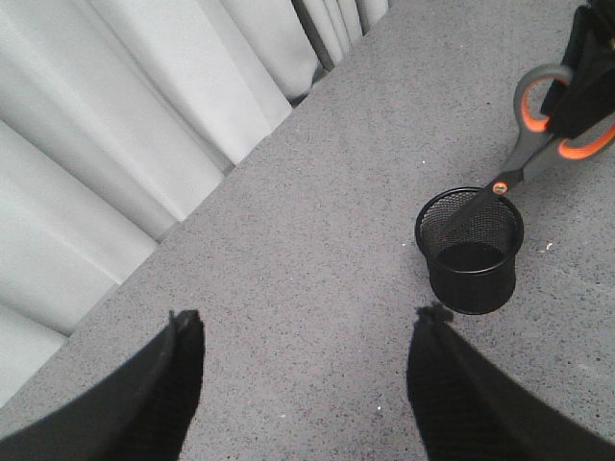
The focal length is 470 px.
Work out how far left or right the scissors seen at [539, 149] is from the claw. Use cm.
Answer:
Around 17.5 centimeters right.
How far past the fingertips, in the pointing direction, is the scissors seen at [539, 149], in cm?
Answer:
About 24.7 centimeters along the axis.
